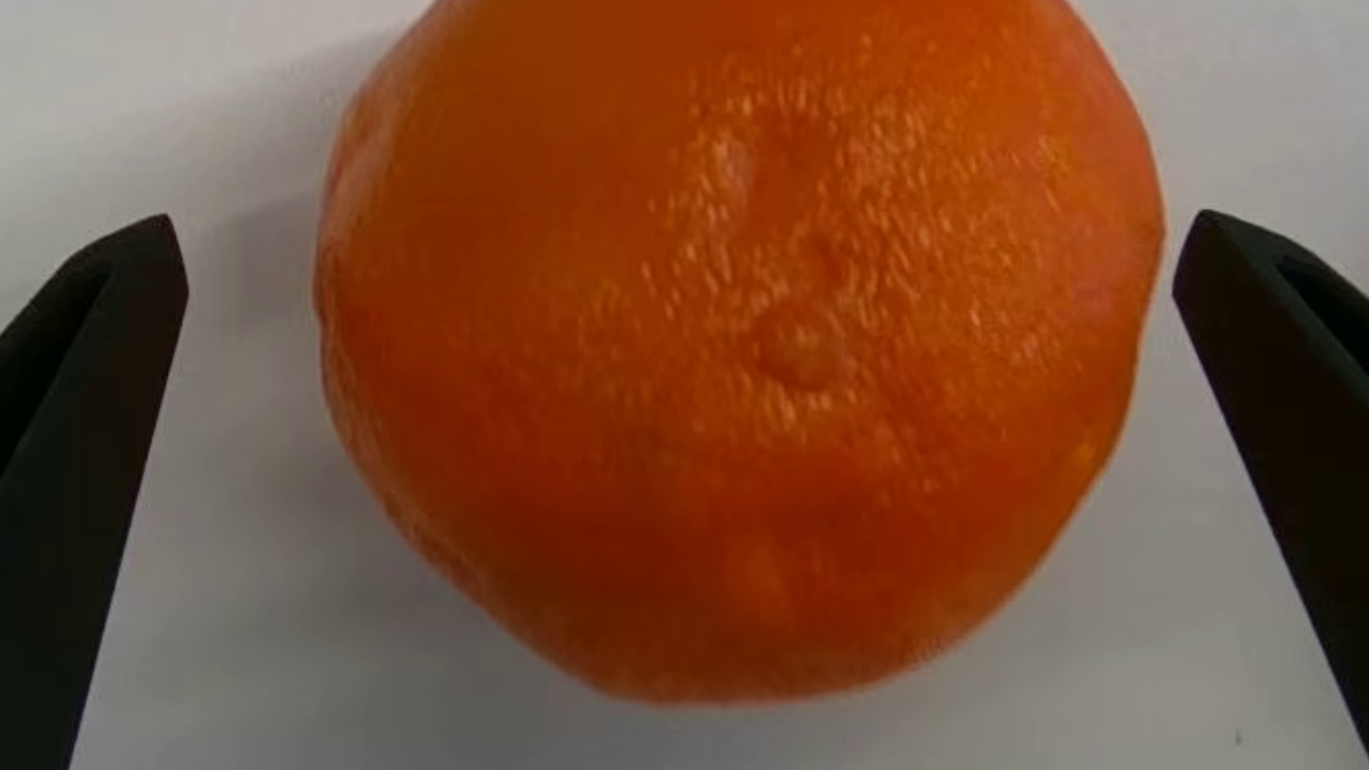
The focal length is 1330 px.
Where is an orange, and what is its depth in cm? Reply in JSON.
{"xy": [737, 249], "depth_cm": 8.7}
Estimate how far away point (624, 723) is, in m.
0.167
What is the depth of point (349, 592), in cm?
16.2
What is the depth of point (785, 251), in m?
0.087
